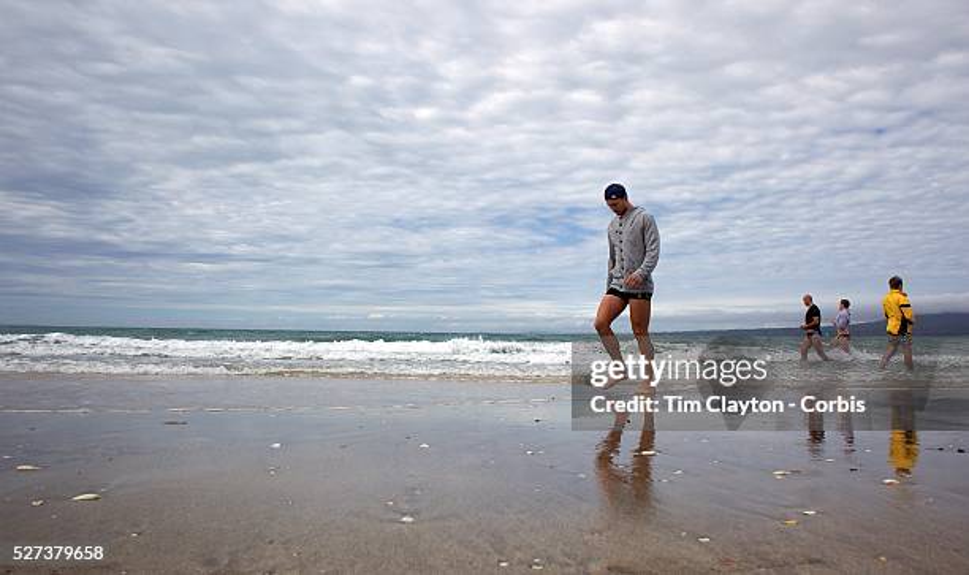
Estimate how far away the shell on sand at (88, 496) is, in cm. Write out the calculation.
Opposite edges: (71, 498), (101, 496)
Real size ≈ 13.0 cm
Size in pixels = sqrt((101 - 71)^2 + (498 - 496)^2) = 30 px
Focal length ≈ 630 px
Depth = focal length * real size / size in pixels = 630 * 13.0 / 30 = 273.0 cm
